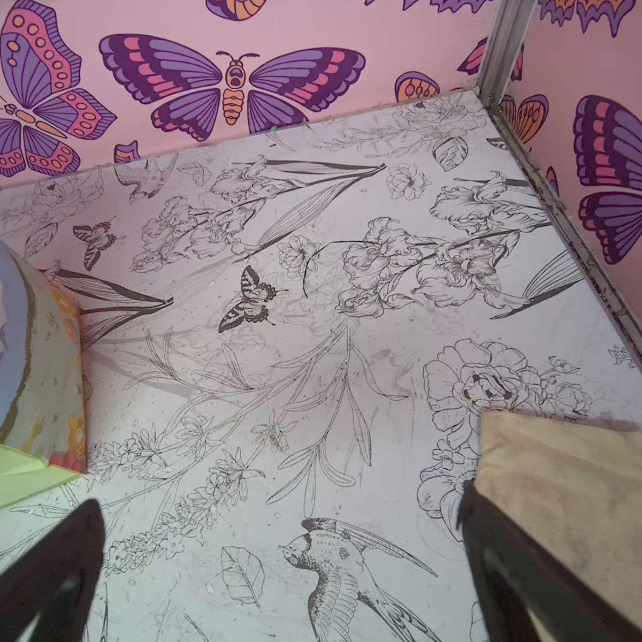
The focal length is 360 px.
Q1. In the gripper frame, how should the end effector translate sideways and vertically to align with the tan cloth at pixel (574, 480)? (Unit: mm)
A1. Go 229 mm right and 147 mm down.

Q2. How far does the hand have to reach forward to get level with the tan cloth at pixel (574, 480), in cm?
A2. Estimated 13.9 cm.

